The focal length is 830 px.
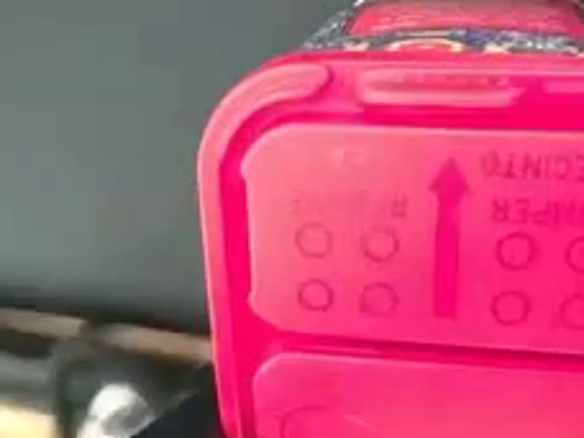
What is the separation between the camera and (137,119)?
0.226 m

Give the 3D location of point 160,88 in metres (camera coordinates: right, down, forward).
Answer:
(-0.034, -0.033, 0.221)

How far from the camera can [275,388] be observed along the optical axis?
0.270 ft

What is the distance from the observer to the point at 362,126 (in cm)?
7.3

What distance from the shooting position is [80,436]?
0.244m

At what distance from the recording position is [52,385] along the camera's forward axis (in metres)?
0.243

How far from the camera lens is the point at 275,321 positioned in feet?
0.265

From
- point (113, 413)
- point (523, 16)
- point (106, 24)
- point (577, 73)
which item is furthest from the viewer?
point (113, 413)

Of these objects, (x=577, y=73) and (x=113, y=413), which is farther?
(x=113, y=413)

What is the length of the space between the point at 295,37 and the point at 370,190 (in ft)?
0.462

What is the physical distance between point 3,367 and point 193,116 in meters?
0.094

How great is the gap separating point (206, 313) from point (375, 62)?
0.178 m

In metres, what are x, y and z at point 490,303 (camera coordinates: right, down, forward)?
(0.018, 0.008, 0.075)

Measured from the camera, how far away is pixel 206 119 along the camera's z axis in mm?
222

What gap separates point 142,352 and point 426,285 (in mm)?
181

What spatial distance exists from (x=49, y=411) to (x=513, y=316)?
0.200m

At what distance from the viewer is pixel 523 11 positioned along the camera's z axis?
9.7cm

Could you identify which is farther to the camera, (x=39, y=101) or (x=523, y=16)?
(x=39, y=101)

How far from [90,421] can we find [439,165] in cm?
19.4

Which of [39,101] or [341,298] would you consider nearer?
[341,298]

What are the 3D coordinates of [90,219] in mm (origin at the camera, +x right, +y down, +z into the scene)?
(-56, 1, 240)

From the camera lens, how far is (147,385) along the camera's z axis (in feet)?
0.779

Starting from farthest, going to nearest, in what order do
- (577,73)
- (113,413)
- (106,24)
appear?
(113,413) → (106,24) → (577,73)
